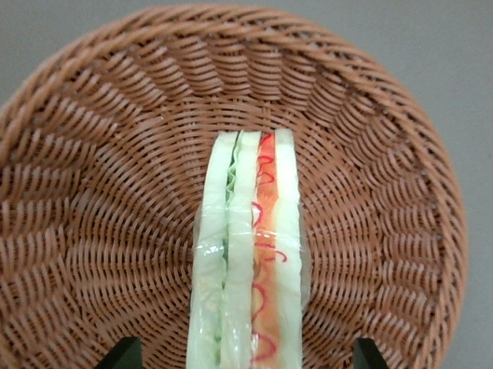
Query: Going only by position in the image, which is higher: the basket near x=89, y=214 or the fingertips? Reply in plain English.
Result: The basket near x=89, y=214 is higher in the image.
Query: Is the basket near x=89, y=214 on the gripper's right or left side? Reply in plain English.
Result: Left, I think.
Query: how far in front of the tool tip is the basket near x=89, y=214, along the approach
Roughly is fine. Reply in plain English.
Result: Approximately 9 centimetres.
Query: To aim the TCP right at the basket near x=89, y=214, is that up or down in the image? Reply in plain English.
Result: The gripper should go up.
